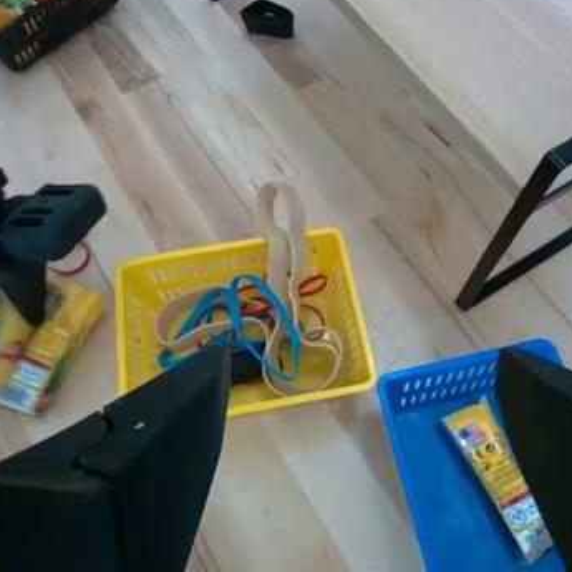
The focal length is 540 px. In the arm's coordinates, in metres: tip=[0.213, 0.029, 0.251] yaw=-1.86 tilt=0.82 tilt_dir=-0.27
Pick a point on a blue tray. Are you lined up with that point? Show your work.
Blue tray: at (463, 533)
Where the gripper would land, going straight down: (339, 488)
Error right in the picture ~ 0.077 m
Error up in the picture ~ -0.026 m
Picture right, in the arm's axes = (cos(yaw), sin(yaw)) = (cos(-1.86), sin(-1.86)) = (-0.285, -0.958)
Picture up, in the arm's axes = (-sin(yaw), cos(yaw)) = (0.958, -0.285)
Move = error right * picture right + error up * picture up = 0.077 * (-0.285, -0.958) + (-0.026) * (0.958, -0.285) = (-0.047, -0.066) m
Goal = tip + move = (0.213, 0.029) + (-0.047, -0.066) = (0.166, -0.037) m
Distance to move = sqrt((-0.047)**2 + (-0.066)**2) = 0.081 m
Lined up (within 0.02 m)? 0.081 >= 0.02, so no
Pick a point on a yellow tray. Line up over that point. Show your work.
Yellow tray: at (159, 276)
Where the gripper would land, going straight down: (339, 488)
Error right in the picture ~ -0.122 m
Error up in the picture ~ 0.132 m
Picture right, in the arm's axes = (cos(yaw), sin(yaw)) = (cos(-1.86), sin(-1.86)) = (-0.285, -0.958)
Picture up, in the arm's axes = (-sin(yaw), cos(yaw)) = (0.958, -0.285)
Move = error right * picture right + error up * picture up = -0.122 * (-0.285, -0.958) + 0.132 * (0.958, -0.285) = (0.161, 0.079) m
Goal = tip + move = (0.213, 0.029) + (0.161, 0.079) = (0.374, 0.108) m
Distance to move = sqrt(0.161**2 + 0.079**2) = 0.179 m
Already lined up (within 0.02 m)? 0.179 >= 0.02, so no
